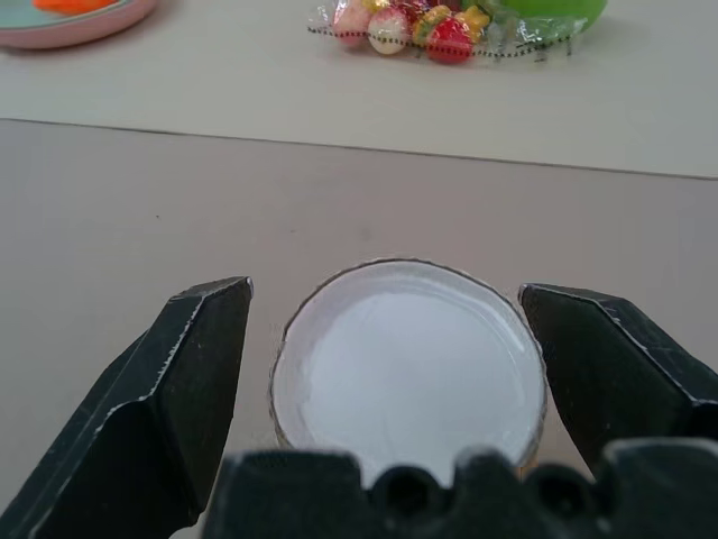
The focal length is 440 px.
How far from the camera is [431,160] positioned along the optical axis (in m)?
0.266

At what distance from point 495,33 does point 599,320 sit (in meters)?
0.312

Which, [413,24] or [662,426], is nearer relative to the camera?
[662,426]

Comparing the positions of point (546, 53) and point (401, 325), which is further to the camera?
point (546, 53)

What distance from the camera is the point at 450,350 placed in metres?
0.087

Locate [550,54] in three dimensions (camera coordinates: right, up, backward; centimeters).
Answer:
(14.8, 15.9, -33.4)

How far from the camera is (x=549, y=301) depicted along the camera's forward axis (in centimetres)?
9.7

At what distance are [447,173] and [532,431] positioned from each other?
0.656 ft

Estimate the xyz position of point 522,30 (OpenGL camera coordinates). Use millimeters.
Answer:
(121, 169, -320)

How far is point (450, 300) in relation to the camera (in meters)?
0.095

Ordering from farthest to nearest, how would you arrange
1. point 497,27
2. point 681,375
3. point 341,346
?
point 497,27
point 341,346
point 681,375

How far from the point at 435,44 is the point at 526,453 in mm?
325

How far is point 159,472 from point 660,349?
0.074 metres

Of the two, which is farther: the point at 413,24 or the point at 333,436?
the point at 413,24

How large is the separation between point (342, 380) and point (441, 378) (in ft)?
0.061

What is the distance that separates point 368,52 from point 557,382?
34.9 centimetres

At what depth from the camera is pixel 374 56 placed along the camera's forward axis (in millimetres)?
369

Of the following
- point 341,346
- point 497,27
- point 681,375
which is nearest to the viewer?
point 681,375

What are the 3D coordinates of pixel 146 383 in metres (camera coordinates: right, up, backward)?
(-0.027, -0.015, -0.058)

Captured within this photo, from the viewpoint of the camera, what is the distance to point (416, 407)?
8.1cm

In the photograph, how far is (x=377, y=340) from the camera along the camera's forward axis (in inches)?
3.57

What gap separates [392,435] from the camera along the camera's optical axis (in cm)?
7.9

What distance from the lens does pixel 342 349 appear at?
8.9 centimetres
